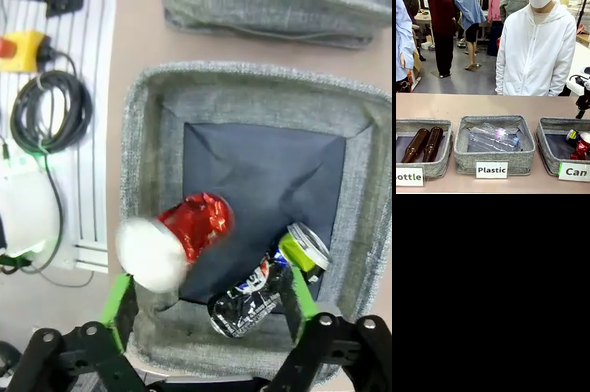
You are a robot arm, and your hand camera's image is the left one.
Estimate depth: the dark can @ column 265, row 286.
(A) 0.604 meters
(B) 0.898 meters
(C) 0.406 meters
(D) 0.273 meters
(D)
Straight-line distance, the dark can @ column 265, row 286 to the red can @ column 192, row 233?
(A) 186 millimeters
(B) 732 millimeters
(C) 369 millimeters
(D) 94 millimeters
(D)
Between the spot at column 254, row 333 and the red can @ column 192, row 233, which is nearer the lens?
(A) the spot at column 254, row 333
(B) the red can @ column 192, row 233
(B)
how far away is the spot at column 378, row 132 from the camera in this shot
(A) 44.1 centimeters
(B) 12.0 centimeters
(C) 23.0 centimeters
(C)
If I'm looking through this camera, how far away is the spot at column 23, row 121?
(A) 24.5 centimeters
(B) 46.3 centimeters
(B)
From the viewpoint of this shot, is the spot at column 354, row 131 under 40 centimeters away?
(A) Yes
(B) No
(A)
